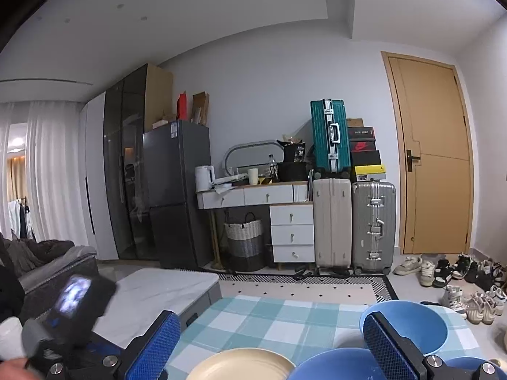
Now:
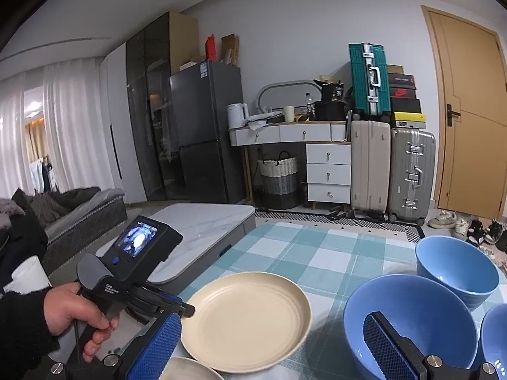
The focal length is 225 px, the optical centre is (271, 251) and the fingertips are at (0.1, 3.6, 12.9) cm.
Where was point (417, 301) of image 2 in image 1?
[357, 371]
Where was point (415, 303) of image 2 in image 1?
[356, 372]
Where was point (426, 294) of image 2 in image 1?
[365, 365]
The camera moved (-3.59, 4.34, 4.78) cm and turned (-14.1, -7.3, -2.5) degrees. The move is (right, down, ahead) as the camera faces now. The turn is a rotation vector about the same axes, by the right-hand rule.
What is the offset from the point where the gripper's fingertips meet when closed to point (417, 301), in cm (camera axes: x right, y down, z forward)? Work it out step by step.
Match in image 1: (357, 371)
Lens distortion: too large to triangulate
Depth by eye ≈ 24.9 cm
Right of the camera ≈ 19.4 cm
Down from the camera ≈ 6.7 cm
Offset = (right, down, depth) − fingertips = (19.4, 6.7, 24.9) − (0.1, 3.6, 12.9) = (19.3, 3.1, 12.0) cm
Between the fingers? no
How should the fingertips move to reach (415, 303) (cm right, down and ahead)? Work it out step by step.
Match in image 1: (356, 372)
Lens distortion: too large to triangulate
Depth by eye ≈ 25.1 cm
Right of the camera ≈ 19.3 cm
Down from the camera ≈ 6.9 cm
Offset = (right, down, depth) − fingertips = (19.3, 6.9, 25.1) − (0.1, 3.6, 12.9) = (19.2, 3.3, 12.2) cm
Between the fingers? no
